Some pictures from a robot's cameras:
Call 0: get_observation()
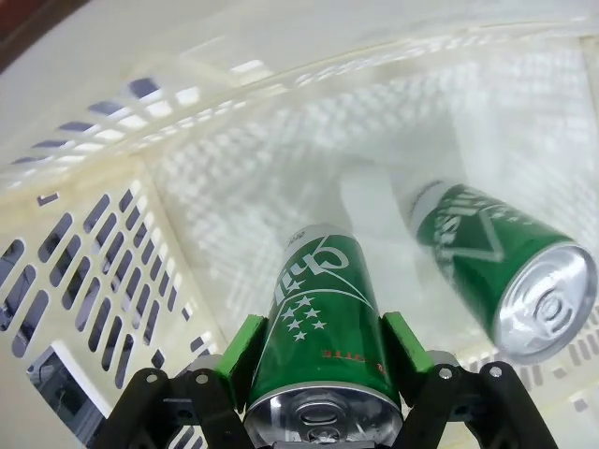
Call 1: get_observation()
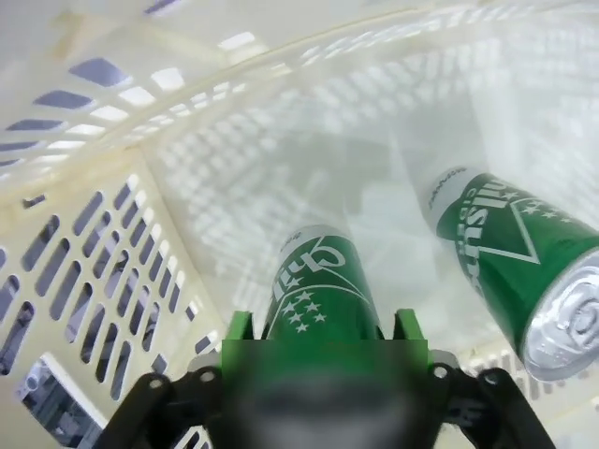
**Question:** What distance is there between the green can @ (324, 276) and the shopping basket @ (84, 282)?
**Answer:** ~109mm

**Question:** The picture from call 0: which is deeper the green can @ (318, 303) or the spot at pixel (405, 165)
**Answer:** That's the spot at pixel (405, 165).

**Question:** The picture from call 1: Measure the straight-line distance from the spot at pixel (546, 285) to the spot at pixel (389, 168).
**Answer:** My estimate is 129mm.

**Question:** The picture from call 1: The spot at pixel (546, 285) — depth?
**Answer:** Looks like 79mm.

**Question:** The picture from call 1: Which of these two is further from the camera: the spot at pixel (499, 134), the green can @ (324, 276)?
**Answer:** The spot at pixel (499, 134) is the farther one.

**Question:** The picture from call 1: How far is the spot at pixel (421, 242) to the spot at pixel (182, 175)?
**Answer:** Close to 160mm.

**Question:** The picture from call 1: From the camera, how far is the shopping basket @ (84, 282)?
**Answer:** Approximately 133mm.

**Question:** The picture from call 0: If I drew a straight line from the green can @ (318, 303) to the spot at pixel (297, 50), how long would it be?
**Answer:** I'd say 84mm.

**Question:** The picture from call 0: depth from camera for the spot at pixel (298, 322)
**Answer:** Close to 113mm.

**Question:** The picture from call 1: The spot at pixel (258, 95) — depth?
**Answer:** Around 184mm.

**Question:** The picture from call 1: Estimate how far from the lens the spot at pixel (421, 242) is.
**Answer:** Its depth is about 211mm.

